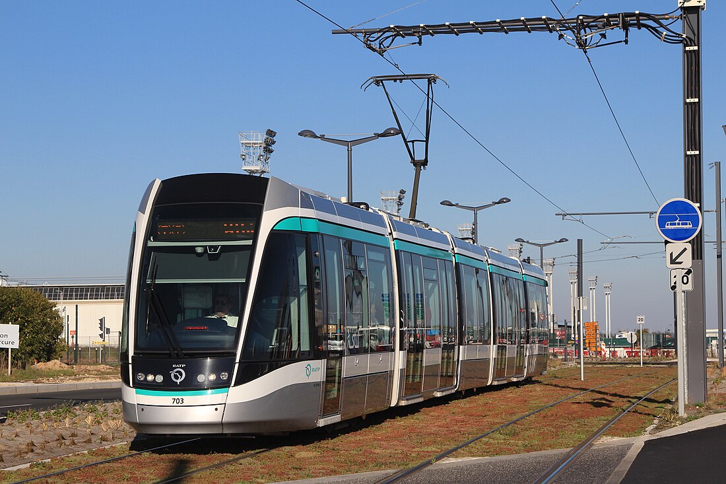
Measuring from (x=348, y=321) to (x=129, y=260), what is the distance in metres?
3.39

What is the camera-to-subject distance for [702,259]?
18922mm

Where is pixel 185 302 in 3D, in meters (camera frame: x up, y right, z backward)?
(-0.76, -2.22, -12.87)

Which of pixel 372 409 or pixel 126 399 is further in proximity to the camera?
pixel 372 409

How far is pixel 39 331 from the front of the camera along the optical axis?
4462cm

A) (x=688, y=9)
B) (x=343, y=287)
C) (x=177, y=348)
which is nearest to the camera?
(x=177, y=348)

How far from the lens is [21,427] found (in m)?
17.0

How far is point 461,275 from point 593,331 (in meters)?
29.6

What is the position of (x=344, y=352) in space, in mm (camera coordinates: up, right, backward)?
(-1578, -269, -14719)

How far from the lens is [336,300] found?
47.8 ft

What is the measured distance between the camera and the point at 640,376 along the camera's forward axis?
116 ft

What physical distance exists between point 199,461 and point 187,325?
1.67m

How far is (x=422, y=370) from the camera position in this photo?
18938 millimetres

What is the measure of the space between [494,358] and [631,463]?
1394 cm

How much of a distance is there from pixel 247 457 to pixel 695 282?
9.94 meters

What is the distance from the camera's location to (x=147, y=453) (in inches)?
520

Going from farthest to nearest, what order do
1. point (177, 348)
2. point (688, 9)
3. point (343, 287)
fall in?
point (688, 9), point (343, 287), point (177, 348)

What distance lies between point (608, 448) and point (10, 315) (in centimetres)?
3507

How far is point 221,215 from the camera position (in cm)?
1333

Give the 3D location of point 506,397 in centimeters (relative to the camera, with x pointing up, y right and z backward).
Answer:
(-370, 342, -2452)

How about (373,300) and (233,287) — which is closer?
(233,287)

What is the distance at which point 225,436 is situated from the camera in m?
13.0
